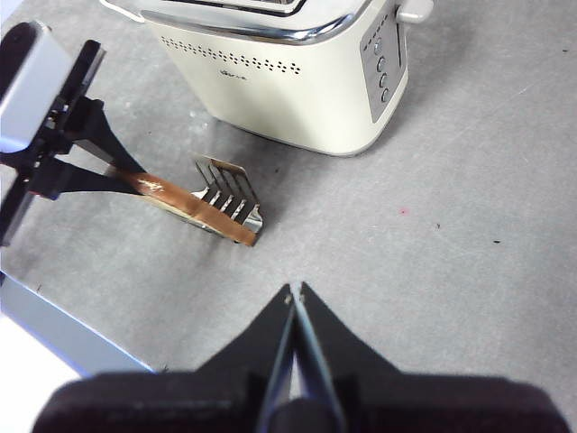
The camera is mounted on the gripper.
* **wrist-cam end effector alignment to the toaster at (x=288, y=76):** Left by 6 mm, up by 56 mm.
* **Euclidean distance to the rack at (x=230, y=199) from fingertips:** 377 mm.
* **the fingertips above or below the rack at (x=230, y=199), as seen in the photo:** Below.
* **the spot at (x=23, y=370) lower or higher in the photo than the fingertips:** Lower.
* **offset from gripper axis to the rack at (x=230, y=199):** Left by 79 mm, down by 87 mm.
